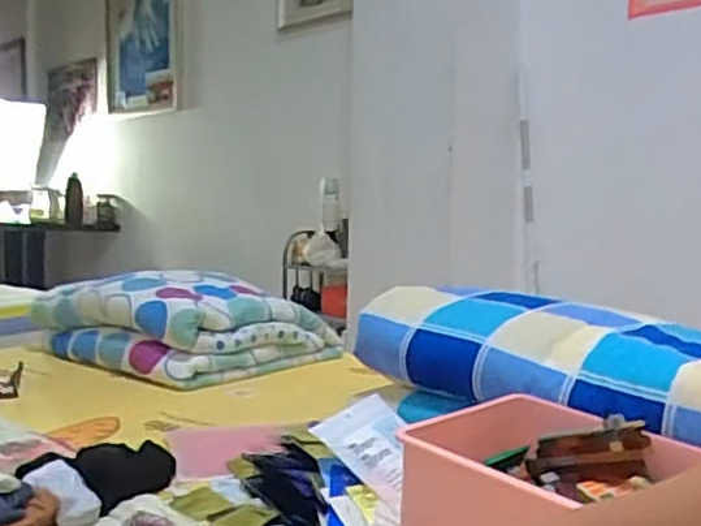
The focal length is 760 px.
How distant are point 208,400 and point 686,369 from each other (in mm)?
845

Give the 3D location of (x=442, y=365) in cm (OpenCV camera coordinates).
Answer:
(12.2, 13.5, 100.4)

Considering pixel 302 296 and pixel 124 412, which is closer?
pixel 124 412

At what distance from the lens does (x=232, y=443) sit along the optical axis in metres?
1.048

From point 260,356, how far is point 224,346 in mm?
88

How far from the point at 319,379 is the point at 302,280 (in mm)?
1317

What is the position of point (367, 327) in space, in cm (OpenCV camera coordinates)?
(2.4, 8.9, 105.6)

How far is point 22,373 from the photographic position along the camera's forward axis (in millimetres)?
1473

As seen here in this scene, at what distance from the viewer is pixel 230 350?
1.486 m

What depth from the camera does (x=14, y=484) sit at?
79.5cm

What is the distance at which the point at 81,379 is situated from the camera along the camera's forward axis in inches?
58.61

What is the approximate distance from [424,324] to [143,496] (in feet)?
1.329

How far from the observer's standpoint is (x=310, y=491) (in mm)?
791

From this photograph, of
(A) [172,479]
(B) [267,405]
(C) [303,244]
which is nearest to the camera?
(A) [172,479]

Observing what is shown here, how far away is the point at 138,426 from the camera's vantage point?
1204 mm

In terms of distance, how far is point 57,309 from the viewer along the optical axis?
166.4 centimetres

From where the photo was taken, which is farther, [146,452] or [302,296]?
[302,296]

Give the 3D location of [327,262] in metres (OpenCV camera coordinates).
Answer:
(-0.087, -0.003, 2.861)

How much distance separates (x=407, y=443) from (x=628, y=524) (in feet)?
1.311

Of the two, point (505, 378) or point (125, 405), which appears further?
point (125, 405)

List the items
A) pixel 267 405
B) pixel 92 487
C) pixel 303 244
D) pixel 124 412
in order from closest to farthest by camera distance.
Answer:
pixel 92 487 < pixel 124 412 < pixel 267 405 < pixel 303 244

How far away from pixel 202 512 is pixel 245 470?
0.345 feet

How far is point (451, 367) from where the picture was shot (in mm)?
994
